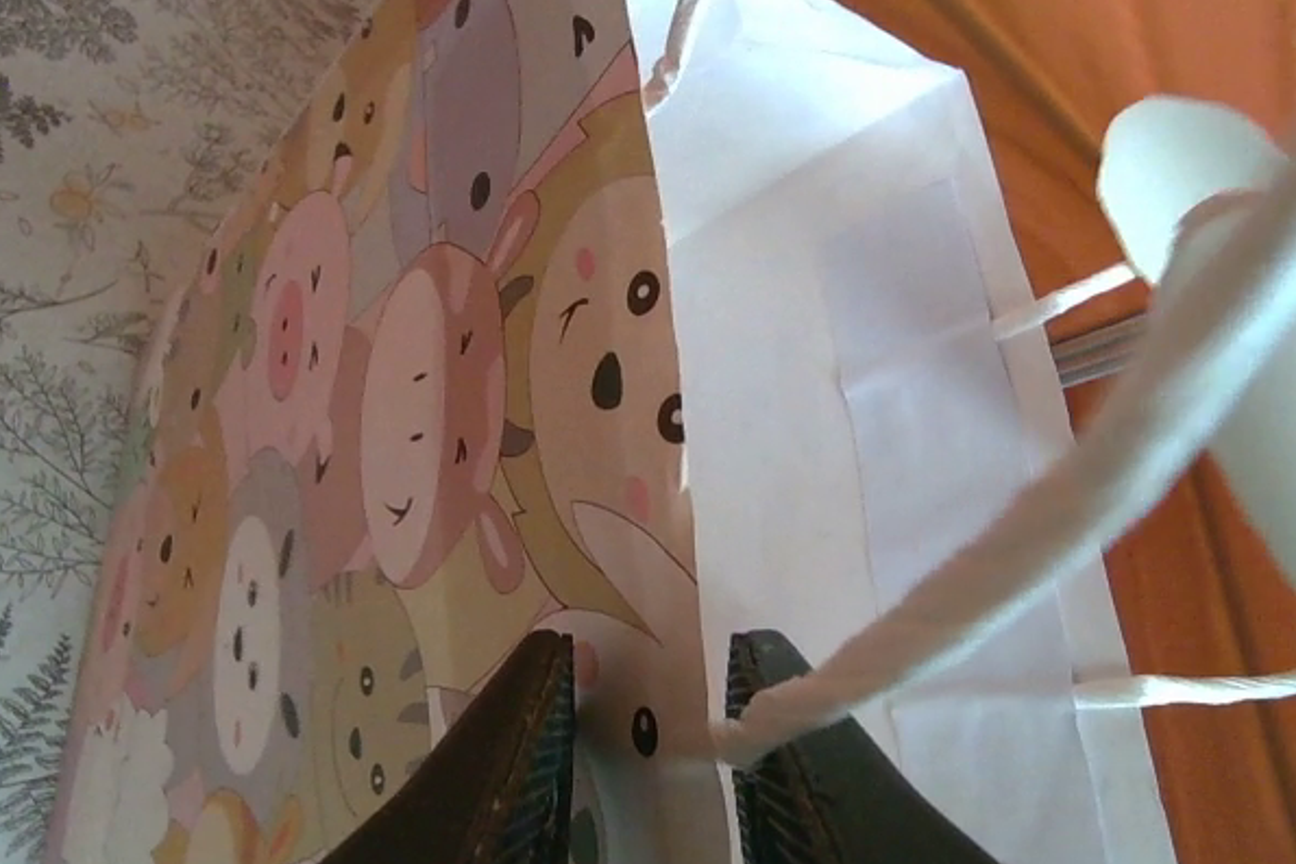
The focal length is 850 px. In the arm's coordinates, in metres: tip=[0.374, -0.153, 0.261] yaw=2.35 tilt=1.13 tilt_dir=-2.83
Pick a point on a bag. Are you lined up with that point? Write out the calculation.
Bag: pixel (417, 401)
Where the gripper would land, going straight down: (648, 669)
Error right in the picture ≈ -0.011 m
Error up in the picture ≈ 0.046 m
Picture right, in the arm's axes = (cos(yaw), sin(yaw)) = (cos(2.35), sin(2.35)) = (-0.703, 0.711)
Picture up, in the arm's axes = (-sin(yaw), cos(yaw)) = (-0.711, -0.703)
Move = error right × picture right + error up × picture up = -0.011 × (-0.703, 0.711) + 0.046 × (-0.711, -0.703) = (-0.025, -0.040) m
Target = tip + move = (0.374, -0.153) + (-0.025, -0.040) = (0.349, -0.193) m
Length of the move = √((-0.025)² + (-0.040)²) = 0.047 m
Lined up (within 0.02 m)? 0.047 ≥ 0.02, so no
